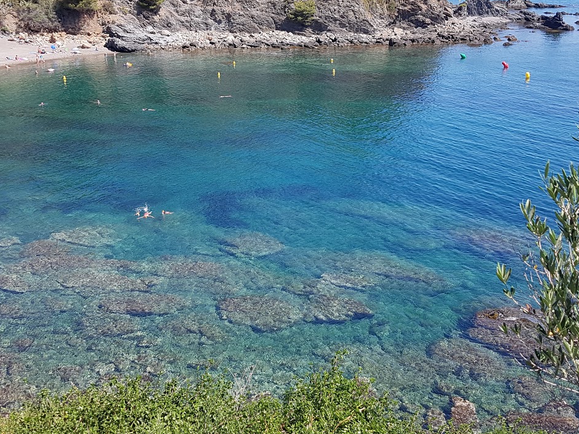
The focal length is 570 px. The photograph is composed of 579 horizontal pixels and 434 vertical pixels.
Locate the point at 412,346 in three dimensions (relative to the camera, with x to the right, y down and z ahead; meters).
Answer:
(5.26, 5.55, 24.32)

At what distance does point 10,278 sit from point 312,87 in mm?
47347

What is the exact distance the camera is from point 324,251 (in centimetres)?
3227

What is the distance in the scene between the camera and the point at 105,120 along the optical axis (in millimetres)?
55365

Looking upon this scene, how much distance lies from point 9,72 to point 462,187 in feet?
187

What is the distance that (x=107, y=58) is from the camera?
79119mm

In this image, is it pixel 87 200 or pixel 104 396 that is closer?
pixel 104 396

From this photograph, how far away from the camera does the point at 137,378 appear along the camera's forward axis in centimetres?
1526

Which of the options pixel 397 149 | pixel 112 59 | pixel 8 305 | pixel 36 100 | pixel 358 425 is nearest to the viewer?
pixel 358 425

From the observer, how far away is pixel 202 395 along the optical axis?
14.9m

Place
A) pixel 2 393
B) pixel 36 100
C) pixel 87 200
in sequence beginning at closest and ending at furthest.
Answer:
pixel 2 393
pixel 87 200
pixel 36 100

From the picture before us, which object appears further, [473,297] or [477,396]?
[473,297]

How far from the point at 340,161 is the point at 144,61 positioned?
44235 mm

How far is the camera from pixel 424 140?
5145 cm

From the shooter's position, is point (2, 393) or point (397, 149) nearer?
point (2, 393)

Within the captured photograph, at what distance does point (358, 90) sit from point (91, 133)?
31.7 m

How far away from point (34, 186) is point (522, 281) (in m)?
32.2

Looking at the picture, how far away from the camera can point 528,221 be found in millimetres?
10242

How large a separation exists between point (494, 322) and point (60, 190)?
29447 mm

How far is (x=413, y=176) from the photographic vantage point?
4345 centimetres

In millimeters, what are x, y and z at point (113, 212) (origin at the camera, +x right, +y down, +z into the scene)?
(-11338, -331, 36741)

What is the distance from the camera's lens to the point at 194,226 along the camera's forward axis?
35077 millimetres

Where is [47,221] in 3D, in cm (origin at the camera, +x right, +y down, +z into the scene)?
(-1475, 25, 3482)
